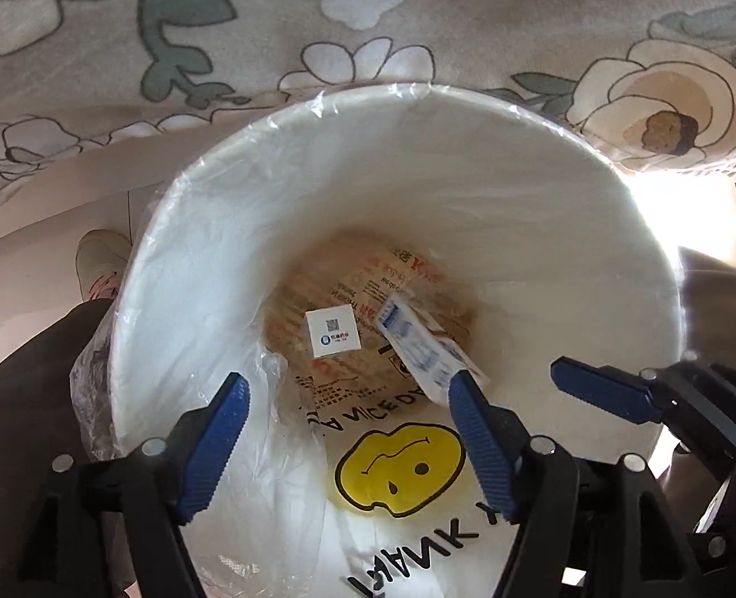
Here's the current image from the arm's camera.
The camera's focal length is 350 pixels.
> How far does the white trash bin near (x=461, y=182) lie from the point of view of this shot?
6.4 inches.
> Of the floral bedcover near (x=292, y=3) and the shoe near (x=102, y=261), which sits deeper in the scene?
The shoe.
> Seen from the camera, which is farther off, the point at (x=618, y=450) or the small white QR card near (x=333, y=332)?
The small white QR card near (x=333, y=332).
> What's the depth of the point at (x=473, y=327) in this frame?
12.8 inches.
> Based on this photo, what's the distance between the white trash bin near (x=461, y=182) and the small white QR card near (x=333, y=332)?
7.2 inches.
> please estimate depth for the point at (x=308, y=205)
6.7 inches.
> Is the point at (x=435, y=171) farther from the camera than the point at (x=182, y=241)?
Yes.
